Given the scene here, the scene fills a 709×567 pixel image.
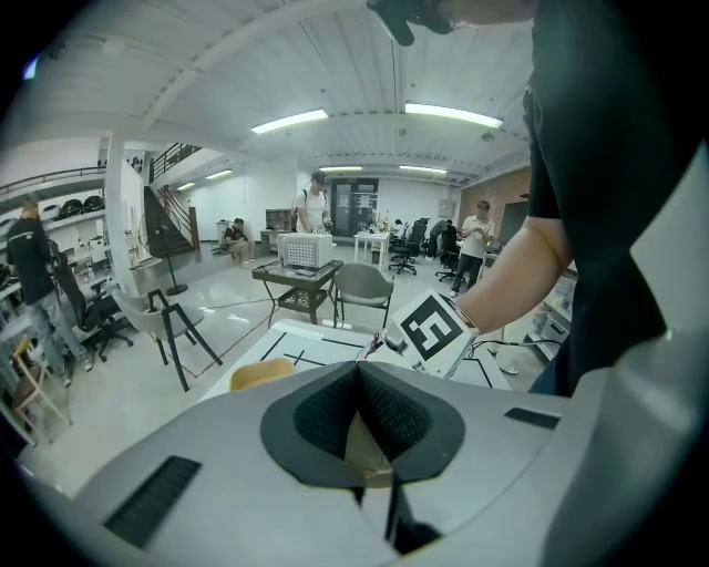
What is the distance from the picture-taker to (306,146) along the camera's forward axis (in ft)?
12.562

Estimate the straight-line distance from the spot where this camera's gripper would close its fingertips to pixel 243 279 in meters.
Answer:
3.619

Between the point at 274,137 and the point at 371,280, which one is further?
the point at 274,137

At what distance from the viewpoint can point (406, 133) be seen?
2889 mm

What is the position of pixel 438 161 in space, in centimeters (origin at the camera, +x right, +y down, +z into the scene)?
(249.9, -367.2, 407.0)

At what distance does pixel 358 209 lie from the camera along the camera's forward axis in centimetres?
606.2

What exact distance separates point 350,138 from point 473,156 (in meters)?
3.273

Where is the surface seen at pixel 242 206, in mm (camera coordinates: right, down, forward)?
(-3769, -2541, 4656)

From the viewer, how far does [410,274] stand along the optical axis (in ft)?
12.843

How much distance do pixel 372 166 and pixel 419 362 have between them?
250.14 inches

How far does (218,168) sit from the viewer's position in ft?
13.568

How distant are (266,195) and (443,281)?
5.636 metres

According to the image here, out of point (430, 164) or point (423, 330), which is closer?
point (423, 330)

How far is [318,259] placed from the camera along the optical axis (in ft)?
4.892

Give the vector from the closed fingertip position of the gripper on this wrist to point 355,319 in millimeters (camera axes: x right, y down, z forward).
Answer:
(-10, 419, 1982)

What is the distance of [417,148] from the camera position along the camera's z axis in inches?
141.93

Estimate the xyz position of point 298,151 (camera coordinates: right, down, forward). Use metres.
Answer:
(-1.680, -3.910, 4.056)

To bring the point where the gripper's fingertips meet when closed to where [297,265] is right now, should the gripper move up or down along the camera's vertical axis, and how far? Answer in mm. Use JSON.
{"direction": "up", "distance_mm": 226}

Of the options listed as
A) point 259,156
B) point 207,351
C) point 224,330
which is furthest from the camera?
point 259,156

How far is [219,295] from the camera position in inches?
90.63

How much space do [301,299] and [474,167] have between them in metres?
5.977

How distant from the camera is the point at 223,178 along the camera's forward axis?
432.6 centimetres

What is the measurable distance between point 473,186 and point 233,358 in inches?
284.22

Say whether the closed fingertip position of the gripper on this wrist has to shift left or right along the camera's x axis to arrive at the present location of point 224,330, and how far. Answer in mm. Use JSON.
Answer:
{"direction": "left", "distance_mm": 1507}

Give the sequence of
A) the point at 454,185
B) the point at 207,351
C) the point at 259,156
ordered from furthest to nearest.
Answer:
the point at 454,185 → the point at 259,156 → the point at 207,351

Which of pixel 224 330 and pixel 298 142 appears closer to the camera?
pixel 224 330

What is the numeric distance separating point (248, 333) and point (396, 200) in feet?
20.182
